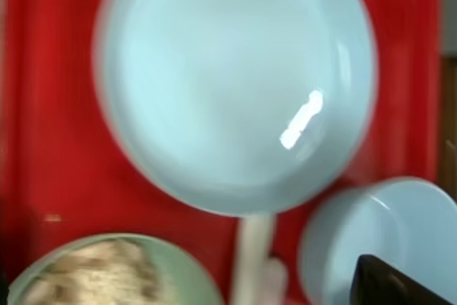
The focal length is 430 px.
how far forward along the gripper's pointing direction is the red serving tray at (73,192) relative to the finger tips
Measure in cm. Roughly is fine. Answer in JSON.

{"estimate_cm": 14}

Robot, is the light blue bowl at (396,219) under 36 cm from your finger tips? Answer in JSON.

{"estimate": true}

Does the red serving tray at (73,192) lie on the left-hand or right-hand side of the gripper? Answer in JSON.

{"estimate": "left"}

